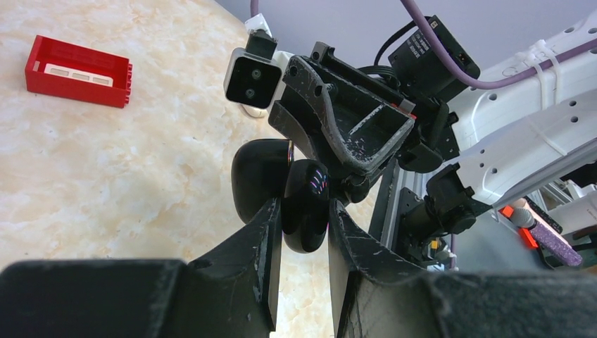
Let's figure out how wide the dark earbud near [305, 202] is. Approximately 2.0cm.
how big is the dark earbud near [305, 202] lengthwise It's 4.2cm long.
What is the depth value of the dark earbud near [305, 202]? The dark earbud near [305, 202] sits about 12.9cm away.
